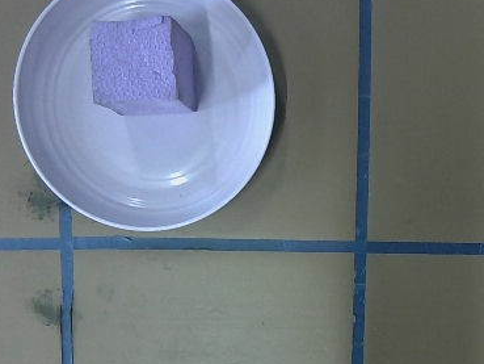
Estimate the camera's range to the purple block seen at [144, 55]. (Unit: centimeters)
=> 42.0 centimeters
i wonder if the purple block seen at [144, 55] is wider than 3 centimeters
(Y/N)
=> Y
